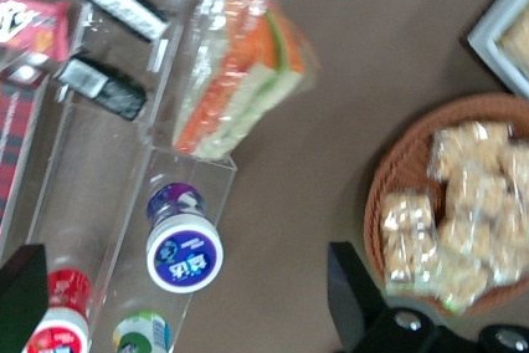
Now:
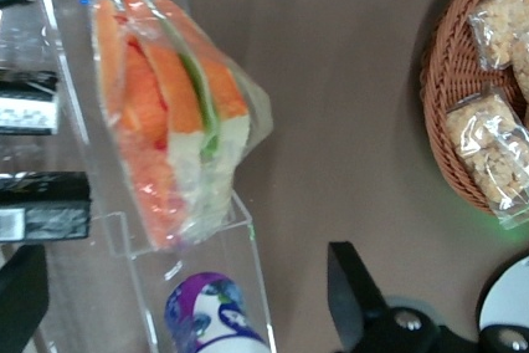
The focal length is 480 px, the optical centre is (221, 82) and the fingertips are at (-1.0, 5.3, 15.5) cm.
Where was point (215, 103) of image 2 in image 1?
[288, 60]
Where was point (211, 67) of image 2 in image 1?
[290, 44]
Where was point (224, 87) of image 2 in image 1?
[294, 56]
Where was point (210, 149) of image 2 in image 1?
[267, 86]
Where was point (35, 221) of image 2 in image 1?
[108, 91]
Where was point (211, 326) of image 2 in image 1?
[189, 208]
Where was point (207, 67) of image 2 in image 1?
[289, 43]
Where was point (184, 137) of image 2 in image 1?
[262, 69]
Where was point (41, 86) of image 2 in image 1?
[160, 12]
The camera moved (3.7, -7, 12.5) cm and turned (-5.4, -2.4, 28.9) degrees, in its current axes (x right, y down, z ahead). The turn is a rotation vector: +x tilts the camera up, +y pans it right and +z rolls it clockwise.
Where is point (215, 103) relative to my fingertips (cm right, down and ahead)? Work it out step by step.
Same point in image 1: (288, 60)
Lens distortion: small
With the camera's turn undone = (288, 60) rotated by (5.4, 2.4, -28.9) degrees = (278, -19)
Shift in y = -19 - 103 = -122 px
Pixels from centre = -19 - 82 = -101 px
Depth = (focal length * move down - pixels from centre * move ahead) / shift = (480 * (-7) - (-101) * 12.5) / (-122) = (-3360 - (-1262.5)) / (-122) = -2097.5 / (-122) = 17.2 cm
Right of the camera = (x - centre x) * depth / focal length = (215 - 221) * 17.2 / 480 = -0.2 cm
Down from the camera = (y - centre y) * depth / focal length = (103 - 82) * 17.2 / 480 = 0.8 cm
From the fingertips = (right, down, depth) - fingertips = (-0.2, 0.8, 17.2) - (-1.0, 5.3, 15.5) = (0.8, -4.5, 1.7) cm
Would closing now pinch that exact spot? no
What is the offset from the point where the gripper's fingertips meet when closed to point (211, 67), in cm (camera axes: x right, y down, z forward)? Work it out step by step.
Same point in image 1: (290, 44)
Lens distortion: small
With the camera's turn undone = (290, 44) rotated by (5.4, 2.4, -28.9) degrees = (272, -35)
Shift in y = -35 - 67 = -102 px
Pixels from centre = -35 - 82 = -117 px
Depth = (focal length * move down - pixels from centre * move ahead) / shift = (480 * (-7) - (-117) * 12.5) / (-102) = (-3360 - (-1462.5)) / (-102) = -1897.5 / (-102) = 18.6 cm
Right of the camera = (x - centre x) * depth / focal length = (211 - 221) * 18.6 / 480 = -0.4 cm
Down from the camera = (y - centre y) * depth / focal length = (67 - 82) * 18.6 / 480 = -0.6 cm
From the fingertips = (right, down, depth) - fingertips = (-0.4, -0.6, 18.6) - (-1.0, 5.3, 15.5) = (0.6, -5.9, 3.1) cm
Would closing now pinch that exact spot? no
